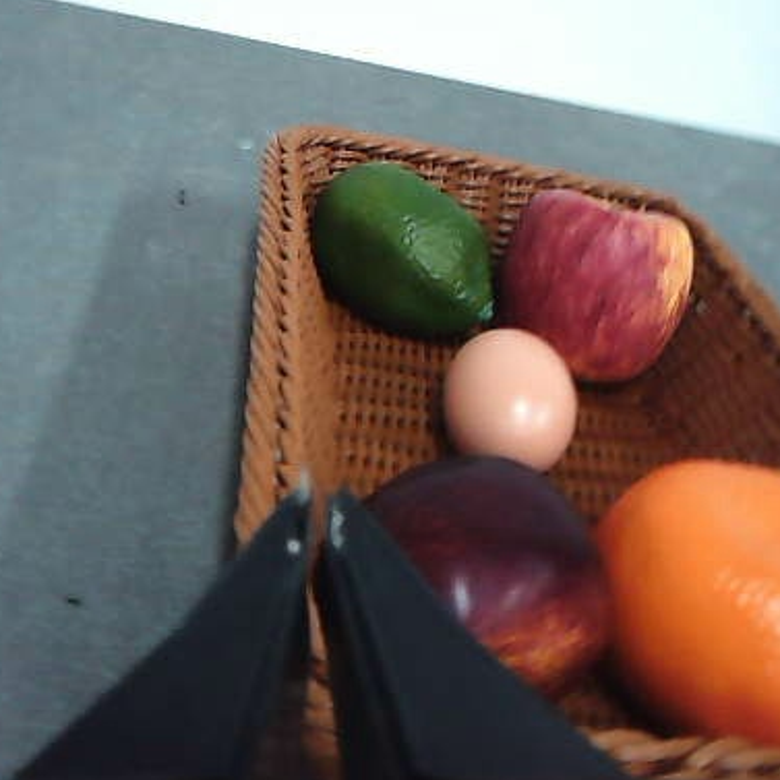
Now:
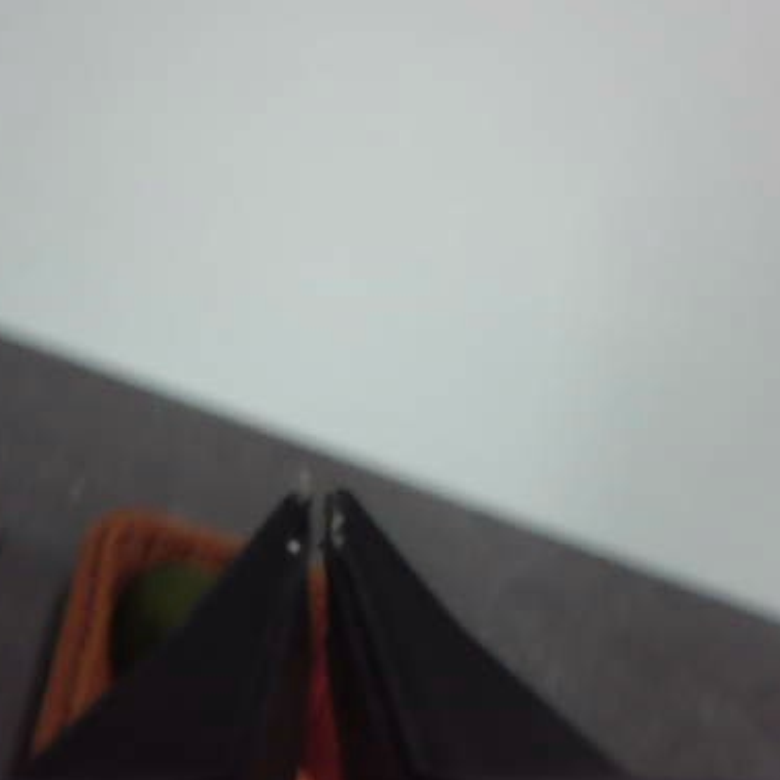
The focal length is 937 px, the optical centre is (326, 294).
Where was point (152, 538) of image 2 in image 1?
[335, 144]
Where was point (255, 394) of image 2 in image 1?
[414, 36]
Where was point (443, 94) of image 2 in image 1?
out of view
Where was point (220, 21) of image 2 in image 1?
out of view
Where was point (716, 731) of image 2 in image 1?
out of view
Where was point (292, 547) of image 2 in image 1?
on the gripper
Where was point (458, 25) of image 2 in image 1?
out of view
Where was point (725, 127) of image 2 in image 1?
out of view
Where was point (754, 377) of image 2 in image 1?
out of view
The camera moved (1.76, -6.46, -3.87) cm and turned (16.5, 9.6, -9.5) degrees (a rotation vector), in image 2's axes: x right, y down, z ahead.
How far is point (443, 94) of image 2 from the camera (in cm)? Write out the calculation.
Same point in image 1: out of view, so can't triangulate
Depth ≈ 72.0 cm
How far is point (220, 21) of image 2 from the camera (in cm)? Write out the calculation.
Same point in image 1: out of view, so can't triangulate
Depth ≈ 68.5 cm
